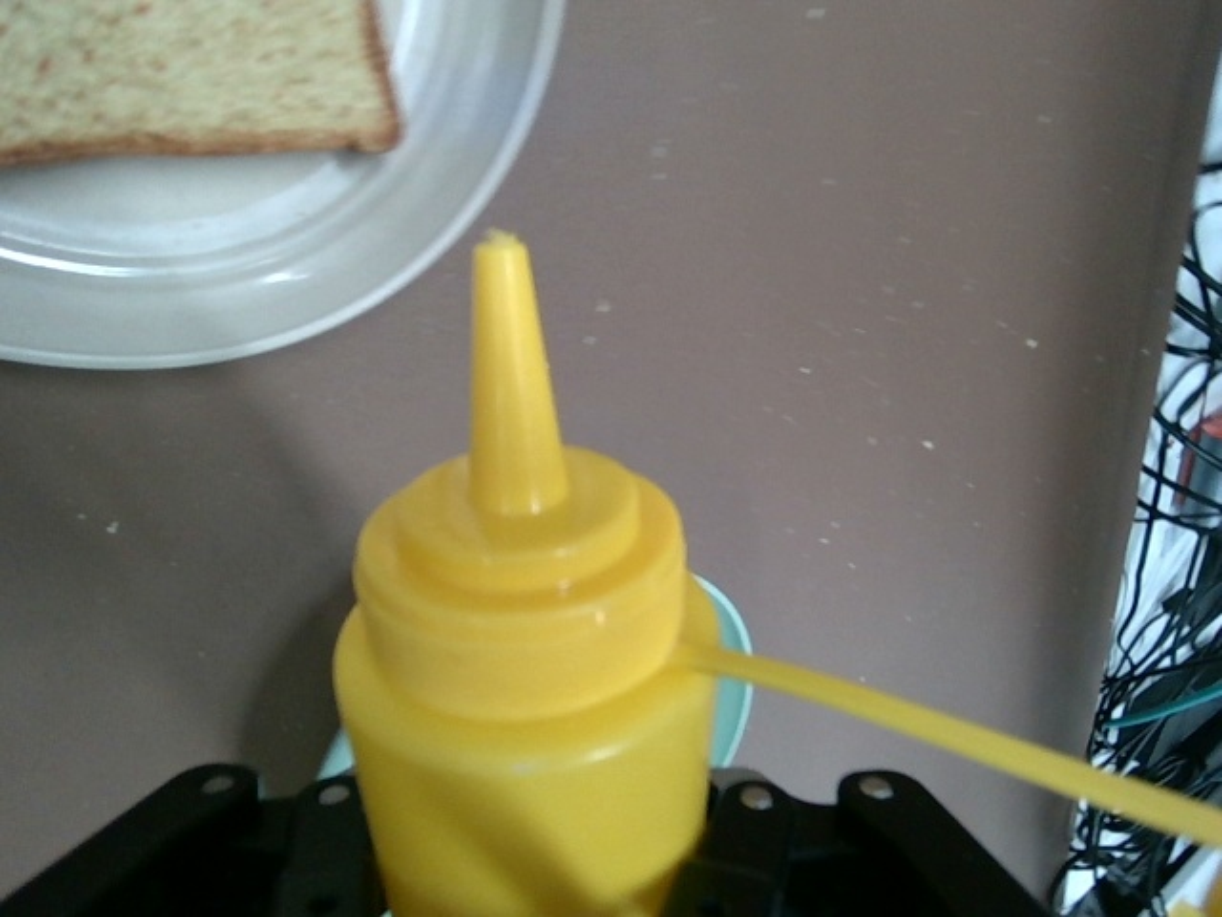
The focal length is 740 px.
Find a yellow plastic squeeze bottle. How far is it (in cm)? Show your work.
Position in the image: (527, 734)
Opposite edges: (356, 575), (690, 575)
Size in the image = 690 - 356 = 334 px
Actual size ≈ 3.7 cm
Depth = focal length · actual size / size in the image = 740 · 3.7 / 334 = 8.2 cm
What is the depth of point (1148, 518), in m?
0.60
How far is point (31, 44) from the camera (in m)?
0.14
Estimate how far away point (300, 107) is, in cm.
17.0
